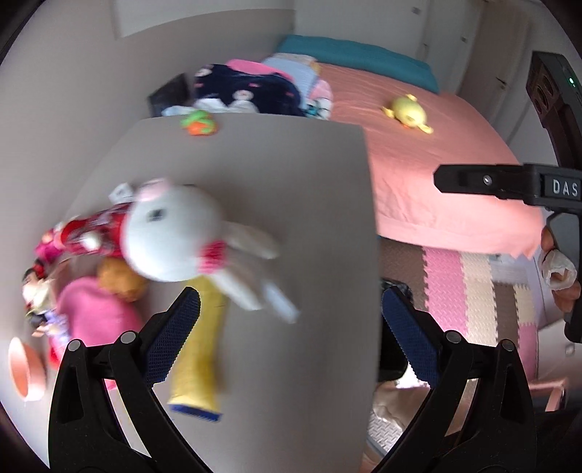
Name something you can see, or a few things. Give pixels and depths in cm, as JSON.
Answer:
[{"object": "desk", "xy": [291, 225], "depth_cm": 23.8}]

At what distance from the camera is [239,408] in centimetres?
13.9

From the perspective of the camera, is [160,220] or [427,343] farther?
[160,220]

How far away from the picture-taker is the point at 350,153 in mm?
312

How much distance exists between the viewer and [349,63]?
1.36 m

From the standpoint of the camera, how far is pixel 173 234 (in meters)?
0.13

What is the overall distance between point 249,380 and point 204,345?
4.8 cm

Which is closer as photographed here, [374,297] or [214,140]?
[374,297]

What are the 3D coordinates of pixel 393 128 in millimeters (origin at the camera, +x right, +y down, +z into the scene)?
(469, -480, 884)

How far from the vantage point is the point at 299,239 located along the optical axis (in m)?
0.23

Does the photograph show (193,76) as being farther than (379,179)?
No

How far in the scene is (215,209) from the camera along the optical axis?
0.15 metres

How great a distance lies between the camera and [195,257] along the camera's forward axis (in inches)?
5.28

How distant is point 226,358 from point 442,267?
3.994ft

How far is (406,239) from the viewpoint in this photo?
1.01 meters

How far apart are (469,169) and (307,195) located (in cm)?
18.6

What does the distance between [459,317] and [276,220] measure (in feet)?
3.82

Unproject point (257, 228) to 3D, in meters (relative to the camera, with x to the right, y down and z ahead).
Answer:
(-0.037, -0.004, 0.234)
